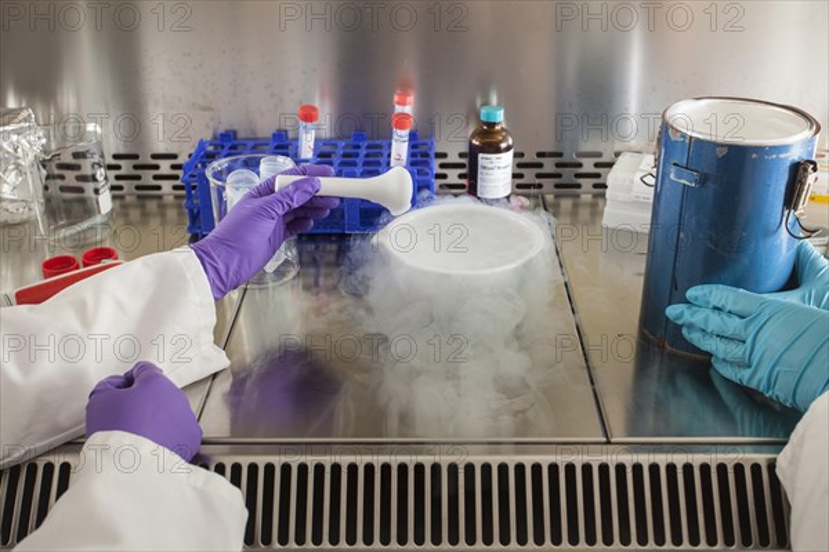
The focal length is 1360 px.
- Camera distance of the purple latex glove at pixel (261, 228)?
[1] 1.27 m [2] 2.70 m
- [1]
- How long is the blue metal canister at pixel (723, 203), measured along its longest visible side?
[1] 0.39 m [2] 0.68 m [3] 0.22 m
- [3]
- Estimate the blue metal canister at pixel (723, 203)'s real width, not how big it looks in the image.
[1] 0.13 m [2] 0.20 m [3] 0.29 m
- [1]
